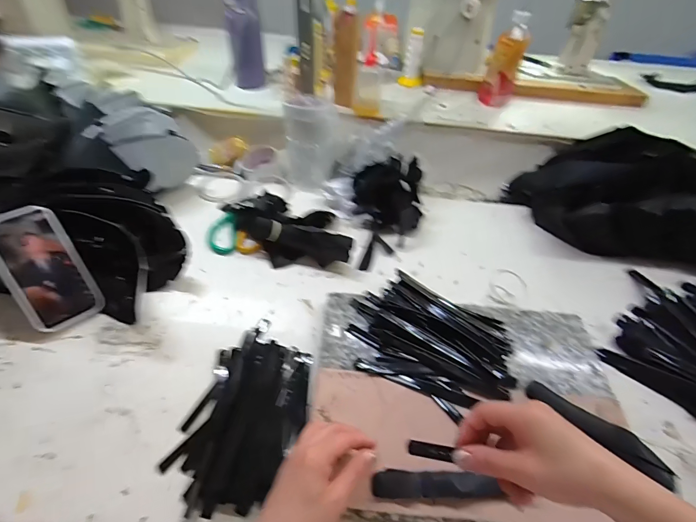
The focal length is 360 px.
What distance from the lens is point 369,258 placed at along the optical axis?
25.02 inches

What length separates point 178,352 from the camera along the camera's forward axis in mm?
503

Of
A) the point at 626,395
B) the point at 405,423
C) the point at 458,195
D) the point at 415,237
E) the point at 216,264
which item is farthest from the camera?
the point at 458,195

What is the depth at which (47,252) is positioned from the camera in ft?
1.651

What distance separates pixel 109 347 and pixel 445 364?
1.504ft

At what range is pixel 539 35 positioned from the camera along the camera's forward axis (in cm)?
96.1

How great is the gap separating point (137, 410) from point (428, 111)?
79.9cm

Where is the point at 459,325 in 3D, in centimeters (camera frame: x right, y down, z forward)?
(15.1, 8.7, 50.0)

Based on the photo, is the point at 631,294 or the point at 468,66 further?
the point at 468,66

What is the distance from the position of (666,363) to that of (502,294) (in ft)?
0.727

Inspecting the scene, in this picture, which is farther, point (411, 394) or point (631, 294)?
point (631, 294)

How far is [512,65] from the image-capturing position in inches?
31.25

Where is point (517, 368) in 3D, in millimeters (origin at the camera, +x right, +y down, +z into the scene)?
(225, 143, 493)

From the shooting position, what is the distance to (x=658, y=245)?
25.81 inches

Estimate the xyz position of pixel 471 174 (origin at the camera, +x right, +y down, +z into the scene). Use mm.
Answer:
(274, -193, 815)

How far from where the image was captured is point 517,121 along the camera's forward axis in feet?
2.924

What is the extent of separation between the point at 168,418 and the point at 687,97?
1337mm

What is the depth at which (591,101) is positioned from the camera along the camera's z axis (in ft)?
3.027

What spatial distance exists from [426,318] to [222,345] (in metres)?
0.290

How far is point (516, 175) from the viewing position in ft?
2.564

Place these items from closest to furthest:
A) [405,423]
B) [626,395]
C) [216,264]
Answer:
[405,423] → [626,395] → [216,264]

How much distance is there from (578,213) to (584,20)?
1.748 feet

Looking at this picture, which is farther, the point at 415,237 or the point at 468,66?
the point at 468,66
